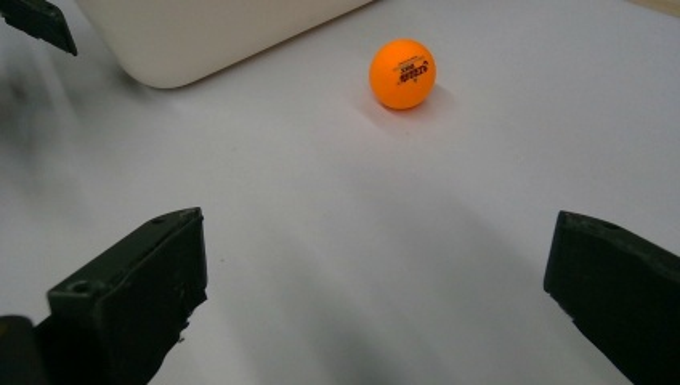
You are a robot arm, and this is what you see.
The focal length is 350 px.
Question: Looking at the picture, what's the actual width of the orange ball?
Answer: ~3.8 centimeters

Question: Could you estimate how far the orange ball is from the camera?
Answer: ~19.5 centimeters

